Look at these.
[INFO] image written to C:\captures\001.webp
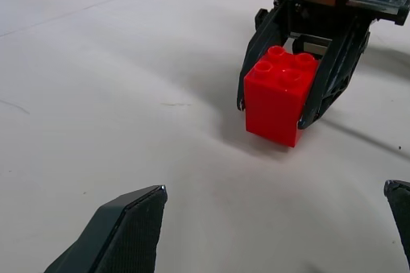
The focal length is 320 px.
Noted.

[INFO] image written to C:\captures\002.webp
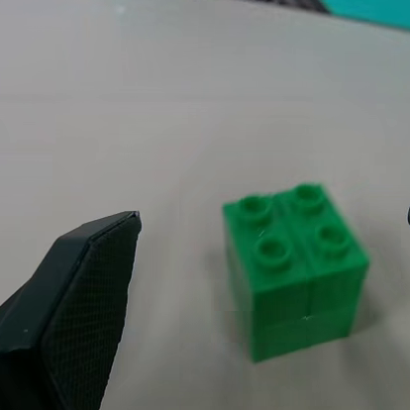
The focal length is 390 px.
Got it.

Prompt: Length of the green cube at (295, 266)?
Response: 48 mm

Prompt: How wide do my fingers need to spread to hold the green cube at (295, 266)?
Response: 32 mm

